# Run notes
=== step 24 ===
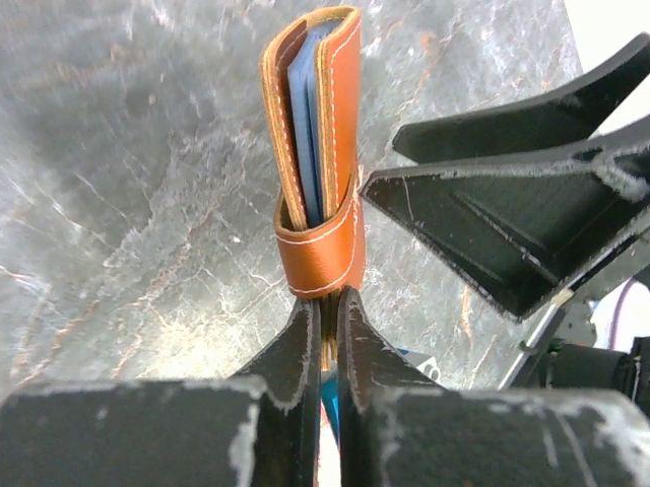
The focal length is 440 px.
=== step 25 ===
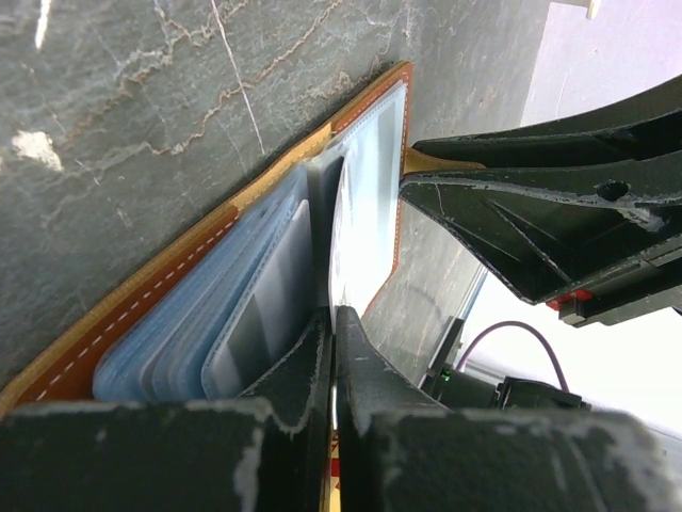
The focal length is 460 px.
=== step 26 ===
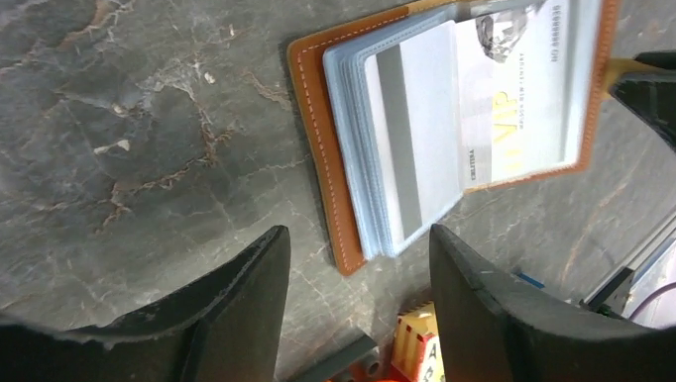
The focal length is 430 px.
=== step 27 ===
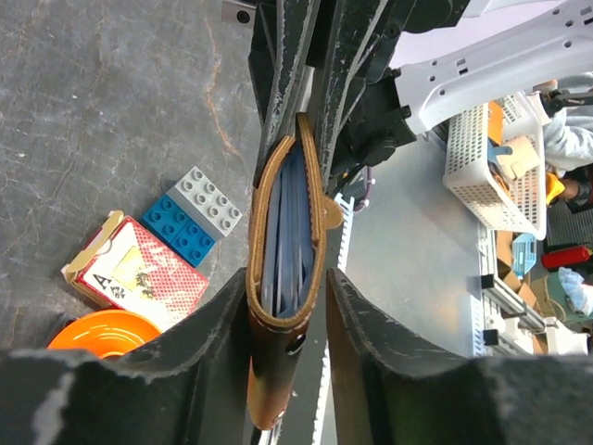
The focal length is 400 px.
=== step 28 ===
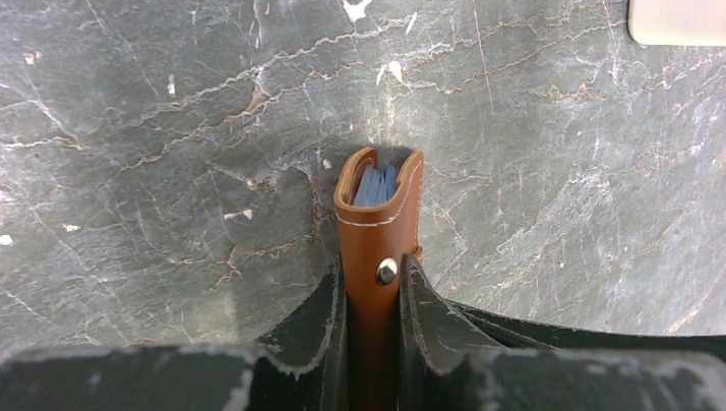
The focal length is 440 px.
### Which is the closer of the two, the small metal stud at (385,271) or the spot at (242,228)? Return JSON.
{"answer": "small metal stud at (385,271)"}

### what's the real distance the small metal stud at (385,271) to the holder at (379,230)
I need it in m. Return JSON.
{"answer_m": 0.01}

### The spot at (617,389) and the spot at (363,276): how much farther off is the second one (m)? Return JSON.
{"answer_m": 0.07}

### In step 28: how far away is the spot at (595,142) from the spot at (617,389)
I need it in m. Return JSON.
{"answer_m": 0.24}

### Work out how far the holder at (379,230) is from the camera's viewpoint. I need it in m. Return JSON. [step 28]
{"answer_m": 0.10}

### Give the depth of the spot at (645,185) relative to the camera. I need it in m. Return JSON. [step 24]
{"answer_m": 0.13}

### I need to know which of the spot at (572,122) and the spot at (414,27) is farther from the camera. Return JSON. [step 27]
{"answer": "spot at (572,122)"}

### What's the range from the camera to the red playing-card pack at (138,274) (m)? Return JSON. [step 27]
{"answer_m": 0.32}

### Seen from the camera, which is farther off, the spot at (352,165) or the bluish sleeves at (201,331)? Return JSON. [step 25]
{"answer": "spot at (352,165)"}

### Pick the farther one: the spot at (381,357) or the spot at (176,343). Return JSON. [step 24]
{"answer": "spot at (176,343)"}

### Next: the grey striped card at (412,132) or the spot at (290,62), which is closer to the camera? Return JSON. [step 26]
{"answer": "spot at (290,62)"}

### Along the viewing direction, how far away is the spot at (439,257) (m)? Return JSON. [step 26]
{"answer_m": 0.13}

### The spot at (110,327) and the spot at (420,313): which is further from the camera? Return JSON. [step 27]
{"answer": "spot at (420,313)"}

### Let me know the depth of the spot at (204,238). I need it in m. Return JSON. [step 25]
{"answer_m": 0.10}

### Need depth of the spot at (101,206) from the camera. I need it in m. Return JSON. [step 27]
{"answer_m": 0.33}

